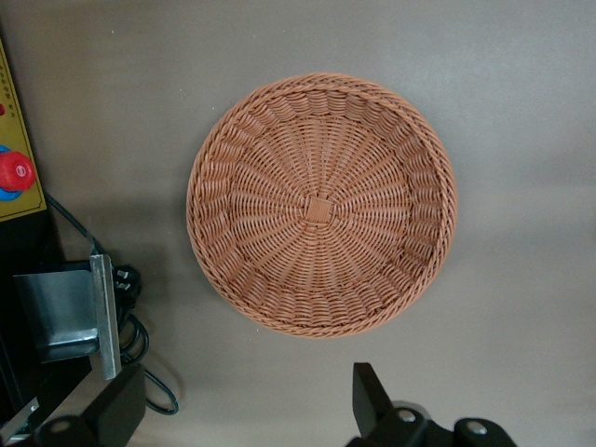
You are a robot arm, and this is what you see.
Judging from the image, how far is point column 450, row 413 from point column 246, row 256? Measure in inches. Tell me briefly. Answer: Around 14.6 inches, point to point.
Depth to point column 292, row 112, please. Measure in inches. Tell me briefly. Answer: It's 15.5 inches away.
Is point column 450, row 413 out past 11 inches from the camera? Answer: Yes.
what depth is point column 73, row 223 at
Measure in inches. Tell me briefly. Answer: About 17.9 inches from the camera.
Point column 246, row 256 is how far from the camera? Measure in inches. Tell me briefly. Answer: 17.6 inches from the camera.
